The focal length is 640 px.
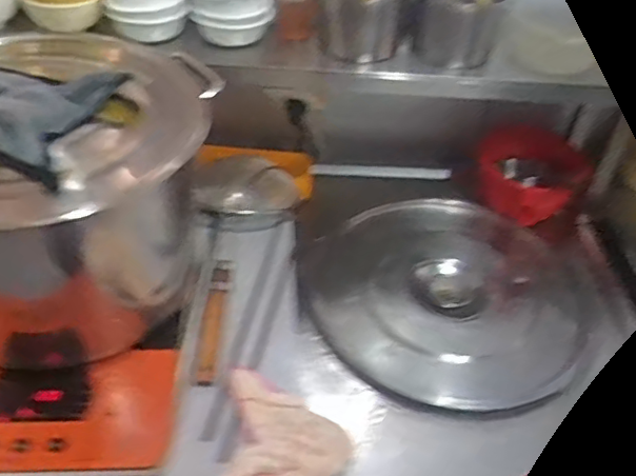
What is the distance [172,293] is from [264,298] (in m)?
0.128

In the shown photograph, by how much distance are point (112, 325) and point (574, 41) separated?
70.4 cm

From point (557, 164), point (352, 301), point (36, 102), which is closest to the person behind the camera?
point (36, 102)

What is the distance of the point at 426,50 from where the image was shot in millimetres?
928

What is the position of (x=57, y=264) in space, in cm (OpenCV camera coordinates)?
(-28.3, 2.9, 69.6)

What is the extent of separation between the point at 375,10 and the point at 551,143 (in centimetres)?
39.9

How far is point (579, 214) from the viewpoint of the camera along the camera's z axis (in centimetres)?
103.8

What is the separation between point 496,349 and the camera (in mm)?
886

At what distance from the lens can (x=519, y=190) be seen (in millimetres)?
998

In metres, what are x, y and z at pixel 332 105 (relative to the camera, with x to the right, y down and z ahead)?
(0.022, -0.206, 1.000)

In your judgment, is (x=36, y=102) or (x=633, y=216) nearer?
(x=36, y=102)

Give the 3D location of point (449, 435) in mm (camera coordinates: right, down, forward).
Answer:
(158, 239, 776)

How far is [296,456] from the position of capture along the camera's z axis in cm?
68.8

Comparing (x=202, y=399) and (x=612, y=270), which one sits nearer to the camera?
(x=202, y=399)

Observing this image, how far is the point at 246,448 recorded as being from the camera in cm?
69.9

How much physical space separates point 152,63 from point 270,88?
0.709 ft

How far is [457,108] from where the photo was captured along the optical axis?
3.142ft

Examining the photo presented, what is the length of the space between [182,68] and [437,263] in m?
0.462

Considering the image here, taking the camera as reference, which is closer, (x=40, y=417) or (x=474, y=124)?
(x=40, y=417)

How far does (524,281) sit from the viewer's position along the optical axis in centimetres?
94.4

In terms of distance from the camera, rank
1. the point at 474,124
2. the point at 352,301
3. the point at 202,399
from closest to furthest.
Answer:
the point at 202,399
the point at 352,301
the point at 474,124

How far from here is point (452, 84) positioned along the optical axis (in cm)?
88.4

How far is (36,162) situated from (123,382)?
0.847ft
